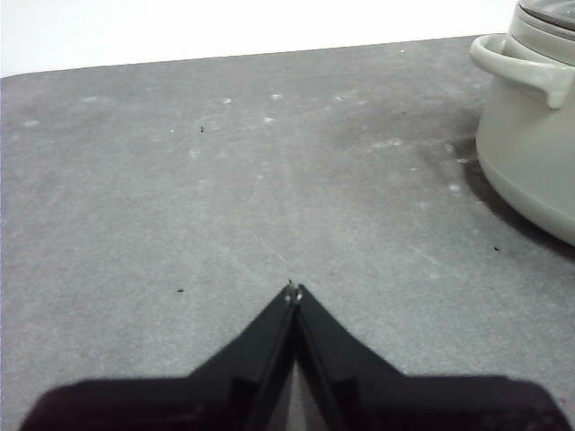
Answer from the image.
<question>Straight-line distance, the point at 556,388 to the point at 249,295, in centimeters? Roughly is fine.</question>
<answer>18 centimeters</answer>
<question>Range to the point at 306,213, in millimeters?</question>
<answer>330 millimeters</answer>
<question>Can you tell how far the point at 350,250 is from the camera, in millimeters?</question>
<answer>294 millimeters</answer>
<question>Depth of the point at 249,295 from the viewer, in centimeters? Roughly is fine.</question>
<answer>26 centimeters</answer>
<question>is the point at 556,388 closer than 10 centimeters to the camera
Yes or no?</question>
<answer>No</answer>
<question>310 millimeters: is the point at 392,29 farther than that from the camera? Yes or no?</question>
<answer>Yes</answer>
